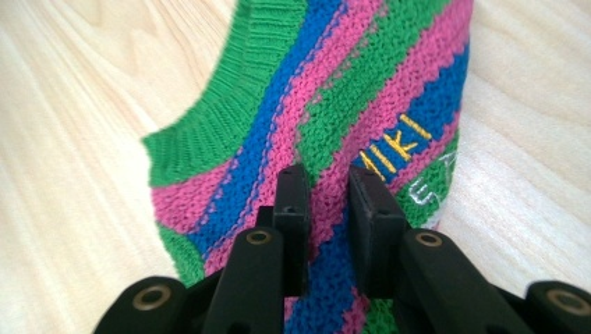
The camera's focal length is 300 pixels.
Looking at this photo, what's the depth of the knit at x=335, y=105? Round it. Reply in plain English. Around 10 cm.
What is the distance between the camera and the spot at x=335, y=276? Round it. Reply in plain English. 8 cm, roughly.
distance the spot at x=169, y=127 and the knit at x=335, y=105
Round it. Reply in plain English. That's roughly 8 cm.
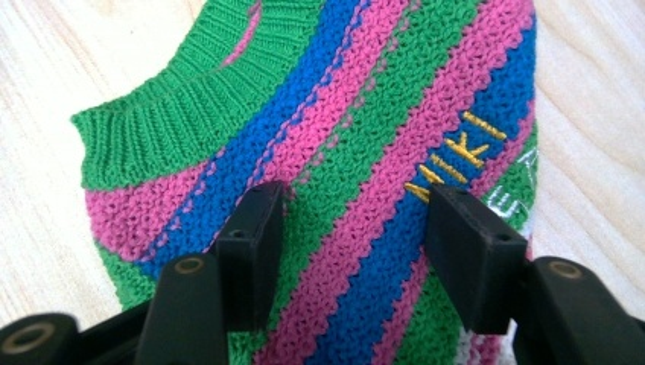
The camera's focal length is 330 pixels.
Looking at this photo, what's the depth of the thicker ribbed collar at x=175, y=120? Round it. Reply in plain English. Around 9 cm.
What is the distance between the camera and the spot at x=451, y=231? Round it. Reply in plain English. 8 cm, roughly.
distance the spot at x=174, y=73 and the thicker ribbed collar at x=175, y=120
Round it. Reply in plain English. That's roughly 3 cm.
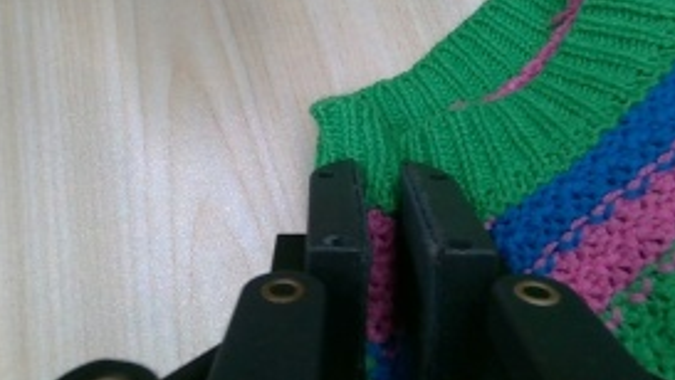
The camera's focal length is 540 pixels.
Looking at this photo, what's the depth of the spot at x=621, y=176? Round it. Reply in plain English. Around 8 cm.
What is the distance between the camera and the spot at x=221, y=53? Round it. Reply in plain English. 14 cm, roughly.
distance the spot at x=50, y=346 and the spot at x=626, y=208
Round it. Reply in plain English. That's roughly 12 cm.
